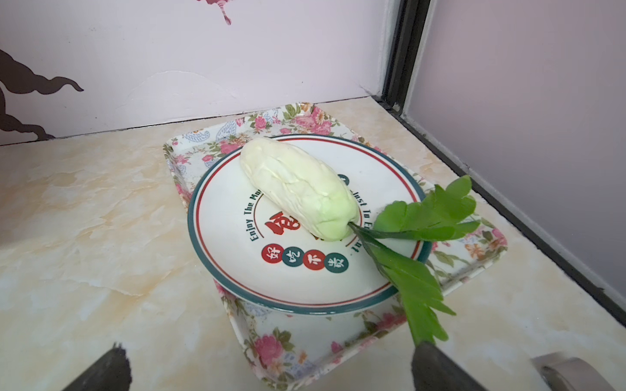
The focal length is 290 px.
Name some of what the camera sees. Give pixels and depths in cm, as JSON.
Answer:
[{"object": "white vegetable", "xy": [293, 185], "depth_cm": 24.3}, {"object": "flowered tray", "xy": [298, 342], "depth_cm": 18.9}, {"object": "plate", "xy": [221, 240], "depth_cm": 23.1}]

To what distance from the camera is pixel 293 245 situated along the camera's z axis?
24.0 centimetres

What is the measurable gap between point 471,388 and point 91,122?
52.8cm

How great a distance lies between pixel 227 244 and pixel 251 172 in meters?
0.072

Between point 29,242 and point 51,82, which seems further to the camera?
point 51,82

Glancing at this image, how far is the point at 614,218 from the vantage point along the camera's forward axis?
0.287 m

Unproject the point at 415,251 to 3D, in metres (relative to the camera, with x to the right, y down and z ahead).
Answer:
(0.073, 0.038, 0.227)

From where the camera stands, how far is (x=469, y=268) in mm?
247

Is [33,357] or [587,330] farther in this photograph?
[587,330]

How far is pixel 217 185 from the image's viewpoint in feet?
0.896

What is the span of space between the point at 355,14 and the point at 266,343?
46.4cm

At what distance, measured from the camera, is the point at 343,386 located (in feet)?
0.578

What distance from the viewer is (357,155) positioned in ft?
1.038

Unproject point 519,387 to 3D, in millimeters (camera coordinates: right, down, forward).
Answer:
(117, 104, 188)

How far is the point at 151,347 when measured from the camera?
17.9cm

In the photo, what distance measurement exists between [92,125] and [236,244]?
361 mm

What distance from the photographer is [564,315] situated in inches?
8.95

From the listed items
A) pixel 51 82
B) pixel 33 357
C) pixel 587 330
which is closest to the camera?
pixel 33 357
